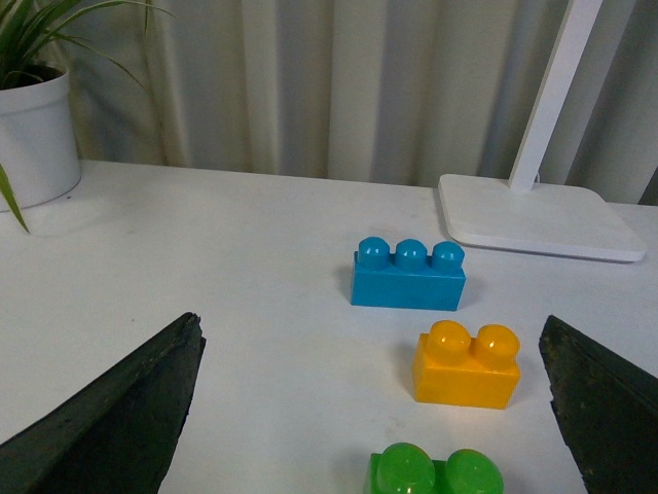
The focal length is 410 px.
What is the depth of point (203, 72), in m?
0.59
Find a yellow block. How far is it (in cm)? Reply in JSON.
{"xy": [468, 364], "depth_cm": 26.9}
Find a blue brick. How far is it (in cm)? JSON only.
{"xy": [408, 274], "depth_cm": 35.0}
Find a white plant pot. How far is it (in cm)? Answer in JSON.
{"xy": [36, 135], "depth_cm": 45.4}
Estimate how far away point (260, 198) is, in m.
0.54
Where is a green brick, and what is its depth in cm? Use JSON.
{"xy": [432, 474], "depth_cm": 19.4}
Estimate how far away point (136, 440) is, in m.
0.07
